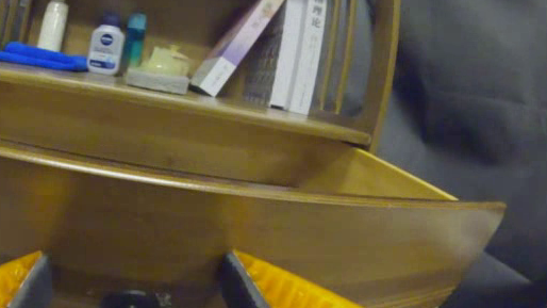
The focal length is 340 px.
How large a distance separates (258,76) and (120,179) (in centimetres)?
52.1

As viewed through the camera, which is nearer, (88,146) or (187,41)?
(88,146)

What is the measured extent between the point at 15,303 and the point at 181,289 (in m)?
0.082

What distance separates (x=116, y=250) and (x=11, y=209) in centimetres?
5.0

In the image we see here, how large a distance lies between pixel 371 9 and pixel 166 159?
3.284ft

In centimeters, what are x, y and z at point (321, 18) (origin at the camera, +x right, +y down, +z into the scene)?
(9.6, -24.6, 52.7)

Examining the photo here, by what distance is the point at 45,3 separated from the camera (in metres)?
0.511

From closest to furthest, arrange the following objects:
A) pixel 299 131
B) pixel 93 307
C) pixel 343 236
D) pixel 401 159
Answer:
pixel 93 307 → pixel 343 236 → pixel 299 131 → pixel 401 159

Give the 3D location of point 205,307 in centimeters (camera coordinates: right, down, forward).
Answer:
(-2.7, 9.1, 15.9)

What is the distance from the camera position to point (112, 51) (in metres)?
0.547

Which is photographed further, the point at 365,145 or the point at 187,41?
the point at 187,41

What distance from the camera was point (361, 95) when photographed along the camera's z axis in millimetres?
1134

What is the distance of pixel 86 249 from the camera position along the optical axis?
0.412 ft

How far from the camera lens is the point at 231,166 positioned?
464 millimetres

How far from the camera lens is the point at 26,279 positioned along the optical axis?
0.094 meters

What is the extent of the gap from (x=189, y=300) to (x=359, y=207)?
0.097m

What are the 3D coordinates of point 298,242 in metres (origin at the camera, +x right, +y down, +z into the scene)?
(0.015, 0.048, 0.162)

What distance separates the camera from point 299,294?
4.69 inches

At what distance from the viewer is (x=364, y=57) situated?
1116 mm

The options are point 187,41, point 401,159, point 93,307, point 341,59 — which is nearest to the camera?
point 93,307

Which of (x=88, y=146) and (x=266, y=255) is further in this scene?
(x=88, y=146)

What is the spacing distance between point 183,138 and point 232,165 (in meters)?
0.082

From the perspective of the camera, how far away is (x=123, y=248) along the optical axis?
131 millimetres
